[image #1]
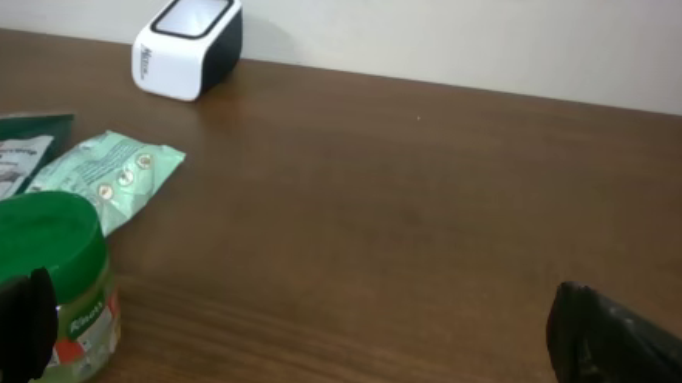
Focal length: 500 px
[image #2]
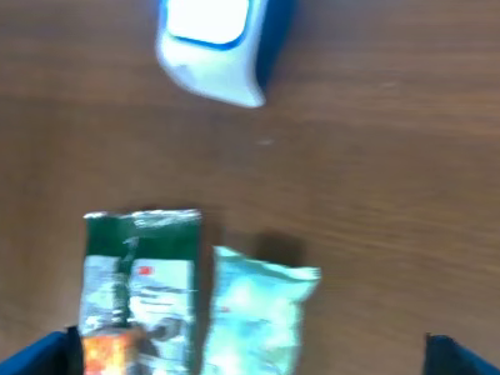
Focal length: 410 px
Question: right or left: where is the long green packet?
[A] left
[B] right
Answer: [A] left

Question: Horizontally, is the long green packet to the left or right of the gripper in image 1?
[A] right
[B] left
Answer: [B] left

